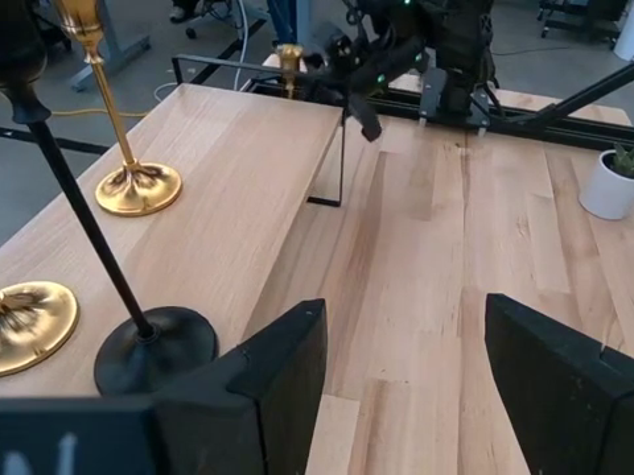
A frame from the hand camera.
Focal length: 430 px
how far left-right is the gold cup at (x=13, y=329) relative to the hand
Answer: left: 0.231 m
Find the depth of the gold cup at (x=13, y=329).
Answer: roughly 0.261 m
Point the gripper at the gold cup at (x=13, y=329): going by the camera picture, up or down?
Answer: down
